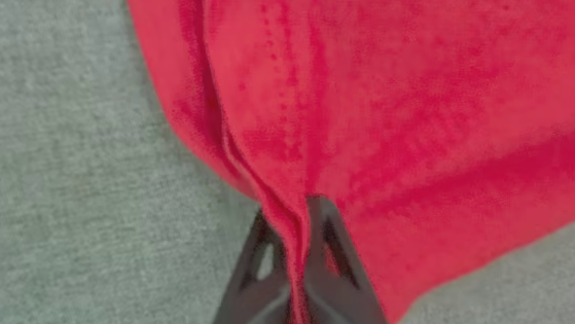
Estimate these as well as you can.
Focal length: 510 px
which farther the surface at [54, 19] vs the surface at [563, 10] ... The surface at [563, 10]
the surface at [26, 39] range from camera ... 0.112 meters
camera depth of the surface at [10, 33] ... 0.111 meters
